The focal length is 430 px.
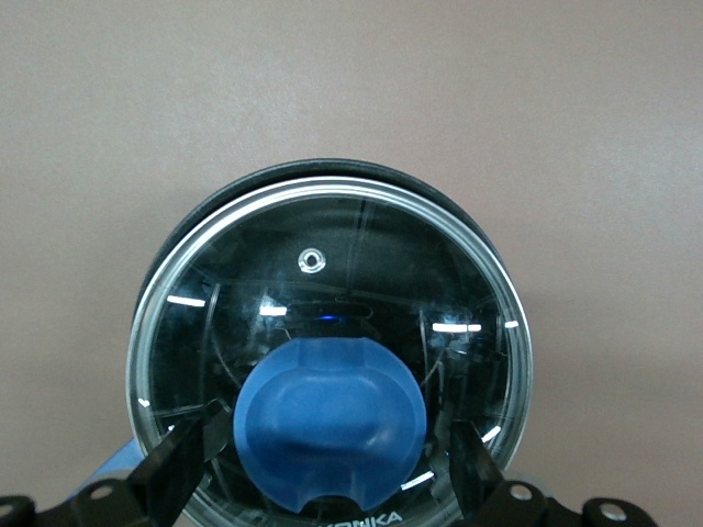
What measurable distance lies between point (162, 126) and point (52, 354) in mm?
153

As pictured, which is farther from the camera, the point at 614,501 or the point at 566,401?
the point at 566,401

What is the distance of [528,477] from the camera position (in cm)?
28.4

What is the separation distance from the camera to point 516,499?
0.101 meters

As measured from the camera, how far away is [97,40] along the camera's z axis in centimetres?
23.1

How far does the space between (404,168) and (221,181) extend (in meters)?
0.107

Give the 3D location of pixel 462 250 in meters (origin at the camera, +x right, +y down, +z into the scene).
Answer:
(0.041, -0.007, 0.160)

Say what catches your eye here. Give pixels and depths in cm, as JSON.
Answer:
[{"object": "blue knob", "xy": [330, 407], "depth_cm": 13.4}]

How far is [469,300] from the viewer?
0.537 feet

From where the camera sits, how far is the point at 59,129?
0.778 feet

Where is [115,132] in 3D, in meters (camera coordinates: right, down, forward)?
(-0.135, -0.077, 0.239)

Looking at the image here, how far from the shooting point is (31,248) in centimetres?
24.7

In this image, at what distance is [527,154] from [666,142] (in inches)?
3.41

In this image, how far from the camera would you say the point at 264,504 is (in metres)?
0.162

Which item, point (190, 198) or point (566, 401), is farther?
point (566, 401)

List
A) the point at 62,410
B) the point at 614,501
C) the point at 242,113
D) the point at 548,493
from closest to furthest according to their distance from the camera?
the point at 614,501, the point at 242,113, the point at 62,410, the point at 548,493

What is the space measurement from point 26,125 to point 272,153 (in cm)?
13.7

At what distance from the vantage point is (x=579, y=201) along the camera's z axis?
0.260 m
